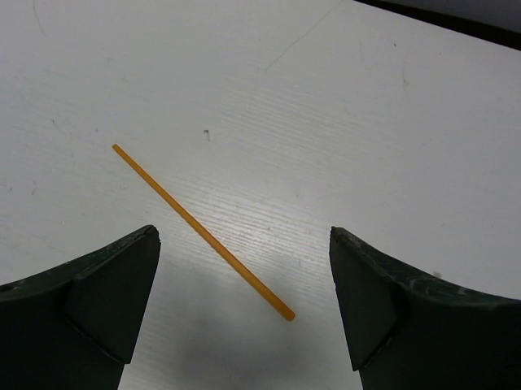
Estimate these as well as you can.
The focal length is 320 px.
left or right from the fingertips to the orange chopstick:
left
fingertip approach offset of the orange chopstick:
0.048 metres
